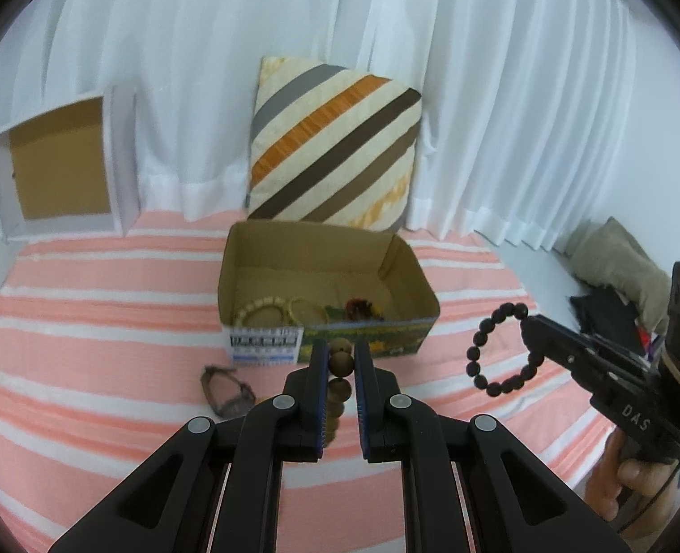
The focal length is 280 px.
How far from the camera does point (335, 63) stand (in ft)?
1.602

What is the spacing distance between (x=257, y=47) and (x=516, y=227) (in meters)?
0.988

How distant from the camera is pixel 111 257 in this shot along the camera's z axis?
0.392m

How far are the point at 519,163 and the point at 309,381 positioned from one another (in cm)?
91.5

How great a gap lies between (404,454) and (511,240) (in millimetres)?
1064

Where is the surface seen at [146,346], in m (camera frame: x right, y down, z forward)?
(-0.258, 0.094, 0.294)

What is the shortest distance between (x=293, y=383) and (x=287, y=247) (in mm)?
368

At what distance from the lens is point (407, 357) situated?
391mm

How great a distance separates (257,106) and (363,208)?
0.325 meters

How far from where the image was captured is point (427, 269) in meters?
0.600

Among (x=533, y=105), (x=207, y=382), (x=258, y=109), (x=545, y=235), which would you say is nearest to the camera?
(x=207, y=382)

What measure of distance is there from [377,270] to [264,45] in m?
0.528

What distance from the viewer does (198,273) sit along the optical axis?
426 mm

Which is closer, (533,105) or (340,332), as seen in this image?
(340,332)

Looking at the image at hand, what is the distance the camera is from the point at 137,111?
383 millimetres

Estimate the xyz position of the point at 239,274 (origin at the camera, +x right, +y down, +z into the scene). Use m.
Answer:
(-0.168, -0.003, 0.440)

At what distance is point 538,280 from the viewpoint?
2.425ft

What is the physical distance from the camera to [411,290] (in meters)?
0.436

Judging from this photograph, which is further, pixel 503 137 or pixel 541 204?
pixel 541 204

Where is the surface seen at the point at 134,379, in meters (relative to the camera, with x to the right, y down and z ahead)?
(-0.253, 0.127, 0.253)

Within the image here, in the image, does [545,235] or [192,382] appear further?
[545,235]

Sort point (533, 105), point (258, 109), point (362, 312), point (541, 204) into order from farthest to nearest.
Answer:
point (541, 204) > point (533, 105) > point (258, 109) > point (362, 312)

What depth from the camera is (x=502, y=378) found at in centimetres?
38.9
